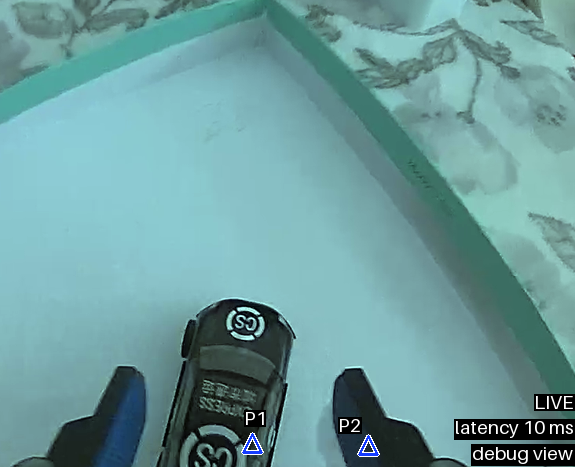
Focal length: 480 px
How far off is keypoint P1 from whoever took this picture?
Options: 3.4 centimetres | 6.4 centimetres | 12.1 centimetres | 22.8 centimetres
12.1 centimetres
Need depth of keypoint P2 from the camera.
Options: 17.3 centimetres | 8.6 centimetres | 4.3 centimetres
8.6 centimetres
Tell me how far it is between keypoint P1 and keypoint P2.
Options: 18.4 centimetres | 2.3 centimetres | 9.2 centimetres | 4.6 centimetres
4.6 centimetres
